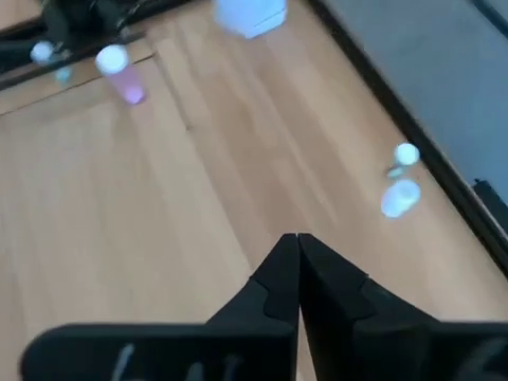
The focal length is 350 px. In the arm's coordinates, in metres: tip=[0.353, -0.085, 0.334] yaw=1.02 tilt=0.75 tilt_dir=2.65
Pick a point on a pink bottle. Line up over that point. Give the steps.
Pink bottle: at (112, 62)
Where the gripper would land: (286, 310)
Offset right in the picture ≈ -0.155 m
Offset up in the picture ≈ 0.201 m
Picture right, in the arm's axes = (cos(yaw), sin(yaw)) = (cos(1.02), sin(1.02)) = (0.523, 0.852)
Picture up, in the arm's axes = (-sin(yaw), cos(yaw)) = (-0.852, 0.523)
Move = offset right · picture right + offset up · picture up = -0.155 · (0.523, 0.852) + 0.201 · (-0.852, 0.523) = (-0.252, -0.027) m
Target = tip + move = (0.353, -0.085) + (-0.252, -0.027) = (0.101, -0.112) m
Distance to move = √((-0.252)² + (-0.027)²) = 0.253 m
Lined up before moving (within 0.02 m)? 0.253 ≥ 0.02, so no
